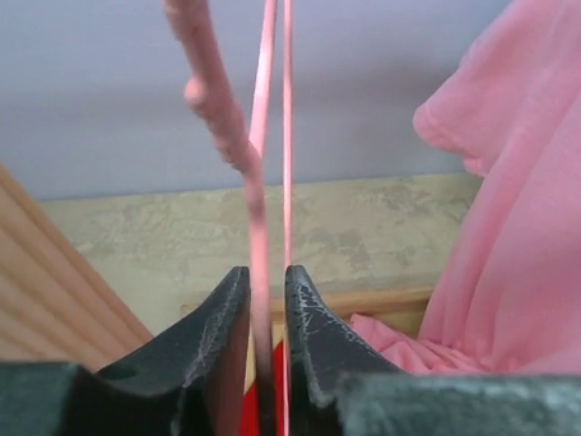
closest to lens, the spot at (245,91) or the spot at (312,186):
The spot at (245,91).
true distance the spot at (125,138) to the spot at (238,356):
19 inches.
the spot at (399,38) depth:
18 inches.
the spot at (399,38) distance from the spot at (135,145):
12 inches.
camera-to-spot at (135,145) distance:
22 inches.
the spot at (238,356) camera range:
4 inches.
